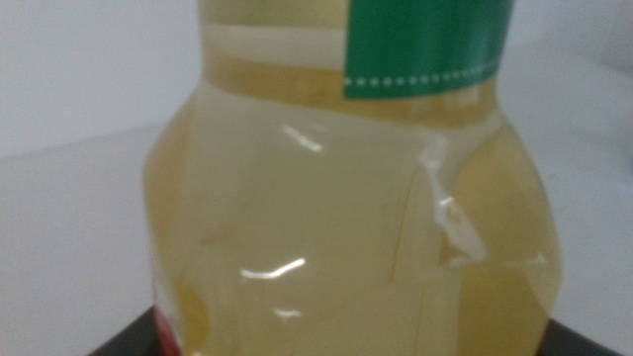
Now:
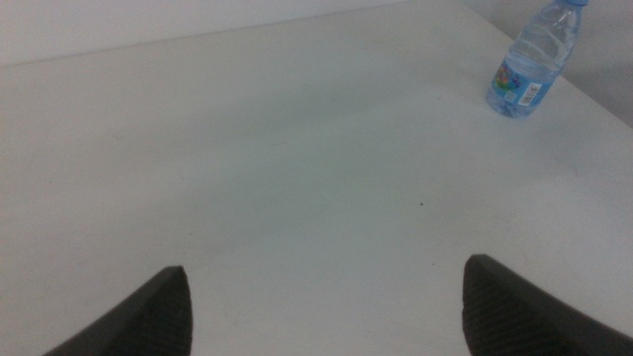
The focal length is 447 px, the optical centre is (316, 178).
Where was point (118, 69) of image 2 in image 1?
[71, 173]
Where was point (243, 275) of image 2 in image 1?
out of view
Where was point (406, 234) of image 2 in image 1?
out of view
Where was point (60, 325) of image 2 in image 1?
out of view
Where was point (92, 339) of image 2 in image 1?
on the gripper
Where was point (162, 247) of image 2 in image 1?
out of view
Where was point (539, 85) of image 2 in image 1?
out of view
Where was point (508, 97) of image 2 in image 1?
out of view
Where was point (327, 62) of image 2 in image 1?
[371, 146]
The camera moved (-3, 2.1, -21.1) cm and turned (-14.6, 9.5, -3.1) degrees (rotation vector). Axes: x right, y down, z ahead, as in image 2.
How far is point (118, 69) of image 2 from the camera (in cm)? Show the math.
Same point in image 1: (71, 173)
Lens distortion: small
Corrected for the turn = (71, 173) rotated by (14.6, -9.5, 3.1) degrees = (-46, 30)
Parallax in x = -46 − 118 = -164 px
Pixels from centre = -46 − 316 = -362 px
Depth = (focal length × move right − pixels from centre × move ahead) / parallax = (447 × (-3) − (-362) × (-21.1)) / (-164) = (-1341 − 7638.2) / (-164) = -8979.2 / (-164) = 54.8 cm
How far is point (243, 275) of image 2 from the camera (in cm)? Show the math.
Same point in image 1: out of view, so can't triangulate
Depth ≈ 38.5 cm
